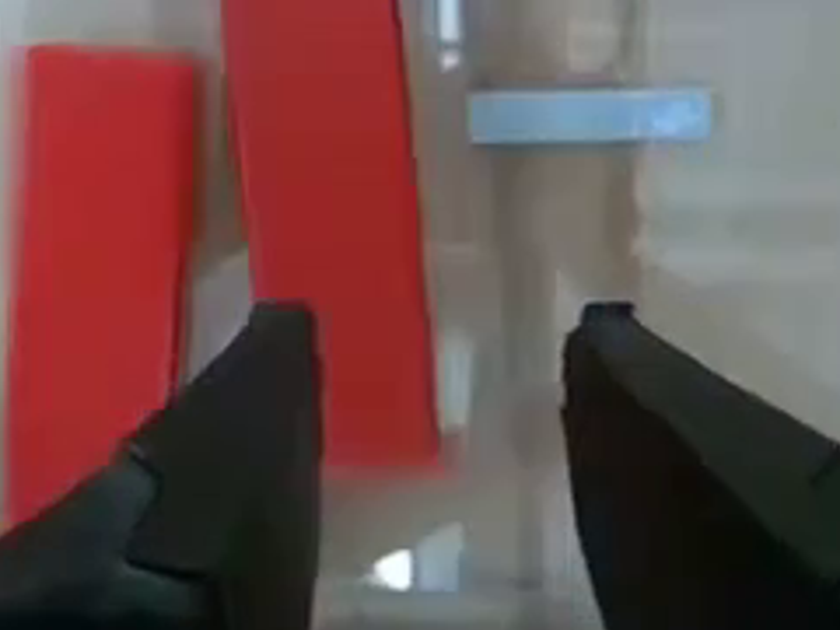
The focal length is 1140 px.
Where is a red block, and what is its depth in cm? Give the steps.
Location: (313, 19)
Endpoints: (245, 216), (419, 198)
Span in pixels = √((419 − 245)² + (216 − 198)²) = 175 px
Physical span ≈ 3.0 cm
Distance from the camera = focal length × physical span ÷ span in pixels = 1140 × 3.0 ÷ 175 = 19.5 cm
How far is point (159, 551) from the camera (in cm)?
6.1
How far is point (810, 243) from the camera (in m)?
0.213
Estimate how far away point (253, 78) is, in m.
0.192
